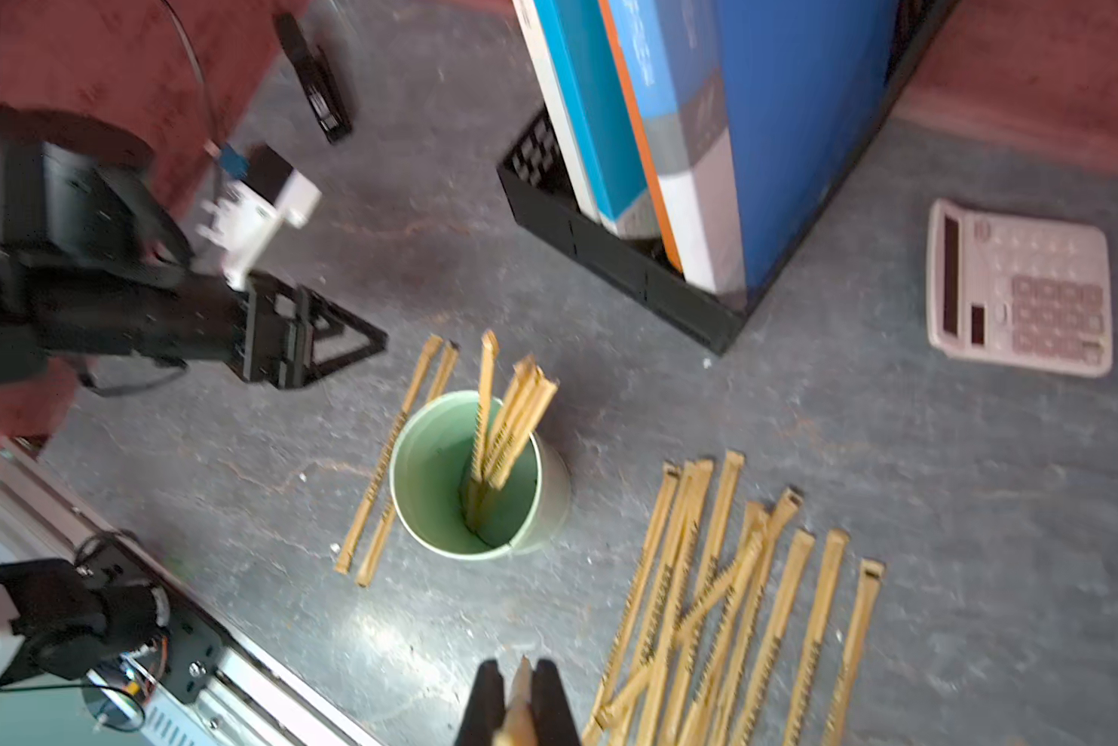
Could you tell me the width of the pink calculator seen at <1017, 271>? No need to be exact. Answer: Around 6 in, I'd say.
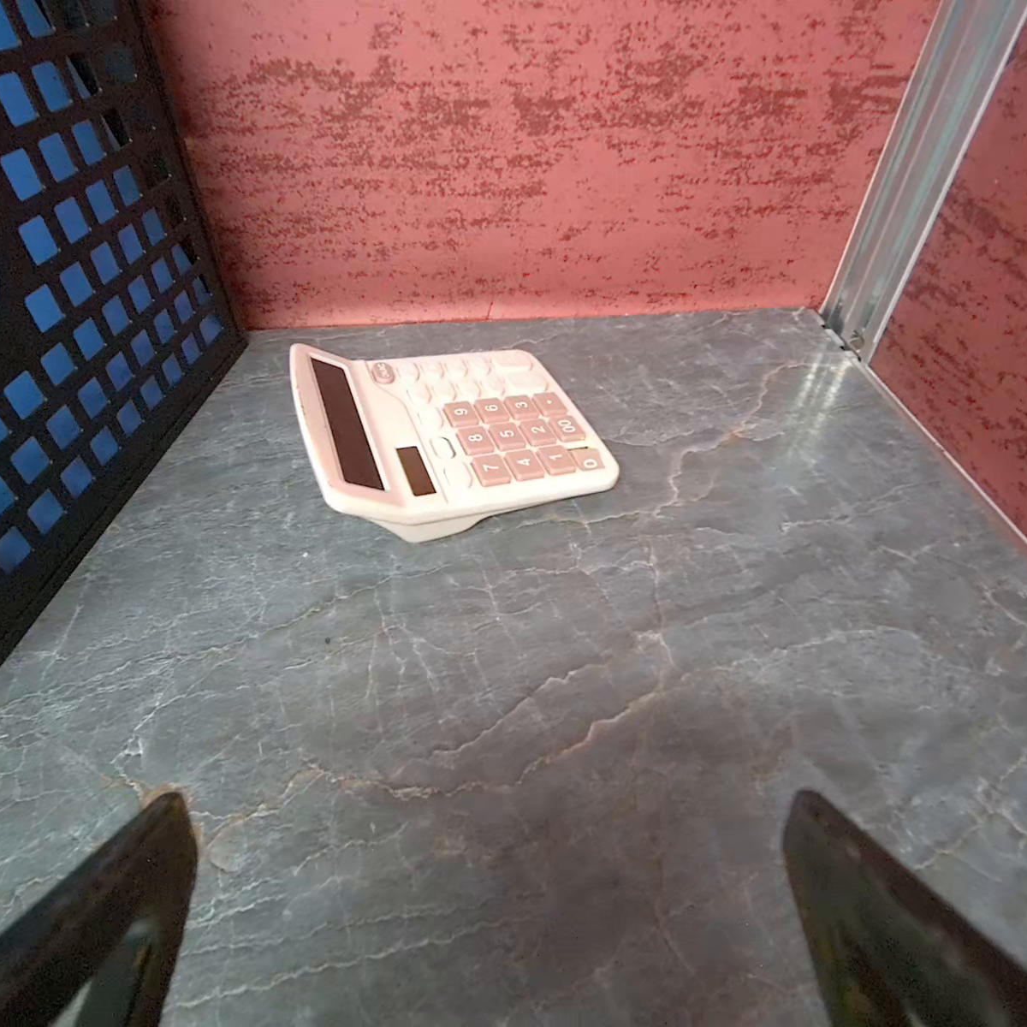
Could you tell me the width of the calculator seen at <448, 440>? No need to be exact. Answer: Around 6 in, I'd say.
